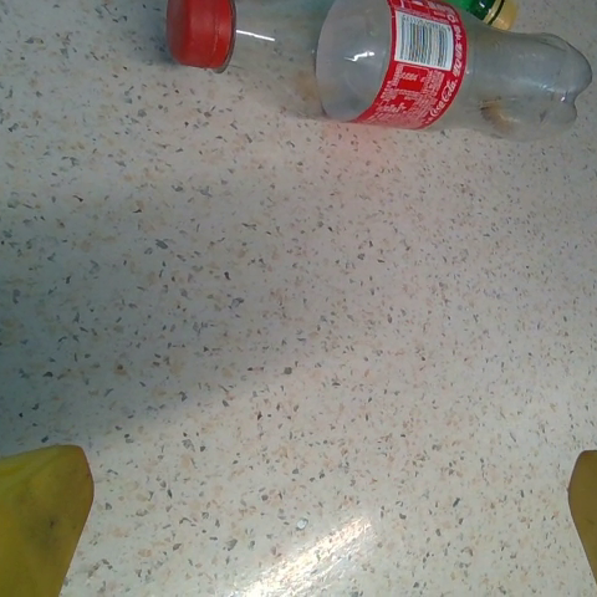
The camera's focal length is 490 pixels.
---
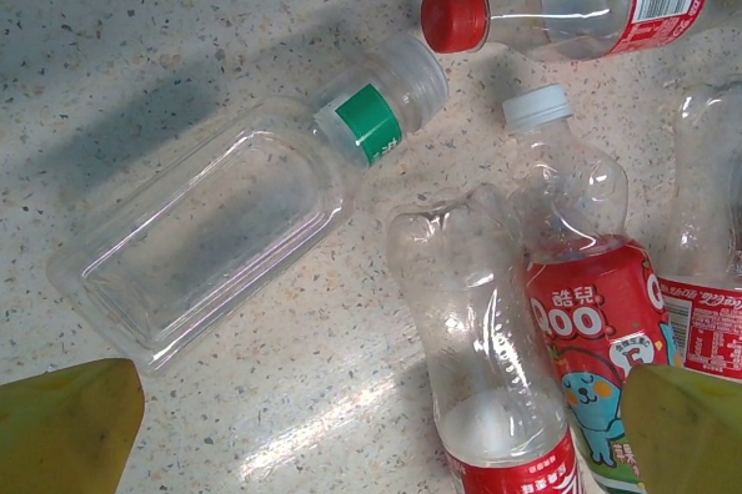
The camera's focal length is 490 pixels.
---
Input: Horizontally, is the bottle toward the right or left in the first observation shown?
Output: right
